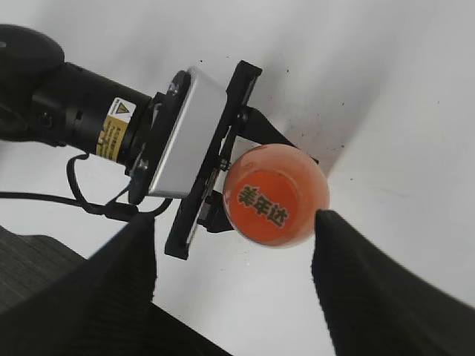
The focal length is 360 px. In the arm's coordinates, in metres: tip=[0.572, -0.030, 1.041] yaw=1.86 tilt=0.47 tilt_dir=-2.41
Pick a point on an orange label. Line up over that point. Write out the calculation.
Orange label: at (264, 198)
Where the gripper would land: (248, 226)
Offset right in the picture ≈ 0.007 m
Offset up in the picture ≈ 0.012 m
Picture right, in the arm's axes = (cos(yaw), sin(yaw)) = (cos(1.86), sin(1.86)) = (-0.285, 0.958)
Picture up, in the arm's axes = (-sin(yaw), cos(yaw)) = (-0.958, -0.285)
Move = offset right × picture right + offset up × picture up = 0.007 × (-0.285, 0.958) + 0.012 × (-0.958, -0.285) = (-0.013, 0.003) m
Target = tip + move = (0.572, -0.030) + (-0.013, 0.003) = (0.559, -0.027) m
Distance to move = √((-0.013)² + 0.003²) = 0.013 m
Lined up before moving (within 0.02 m)? 0.013 < 0.02, so yes
